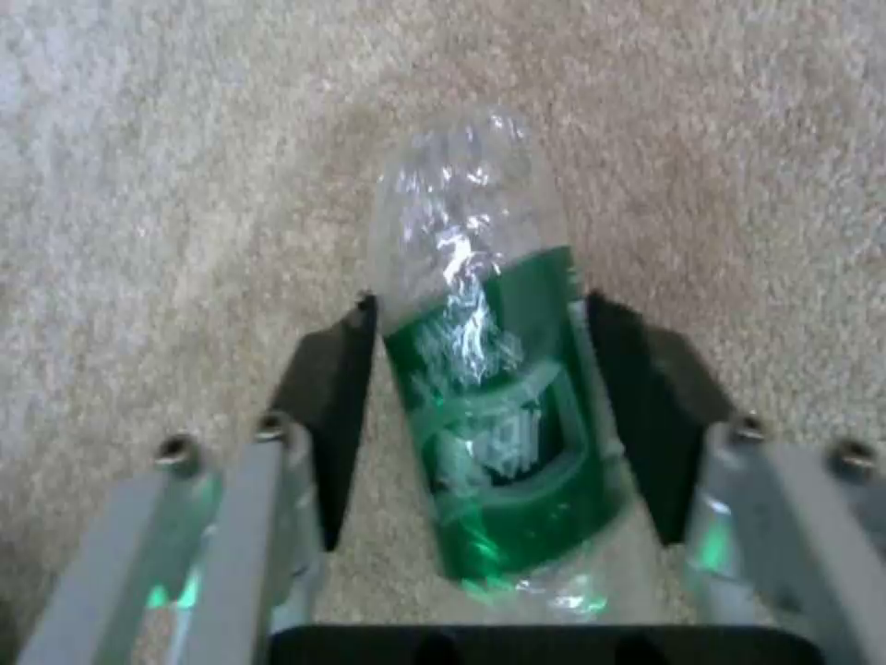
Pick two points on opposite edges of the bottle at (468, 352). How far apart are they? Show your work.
Actual size ≈ 5.3 cm
Opposite edges: (393, 370), (584, 325)
Size in pixels = sqrt((584 - 393)^2 + (370 - 325)^2) = 196 px
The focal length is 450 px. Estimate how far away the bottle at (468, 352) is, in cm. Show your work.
Distance from the camera = focal length * actual size / size in pixels = 450 * 5.3 / 196 = 12.2 cm
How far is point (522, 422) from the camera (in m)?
0.113
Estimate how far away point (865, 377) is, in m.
0.151
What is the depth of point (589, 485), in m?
0.112
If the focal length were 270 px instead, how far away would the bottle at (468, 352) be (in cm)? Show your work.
Distance from the camera = focal length * actual size / size in pixels = 270 * 5.3 / 196 = 7.3 cm
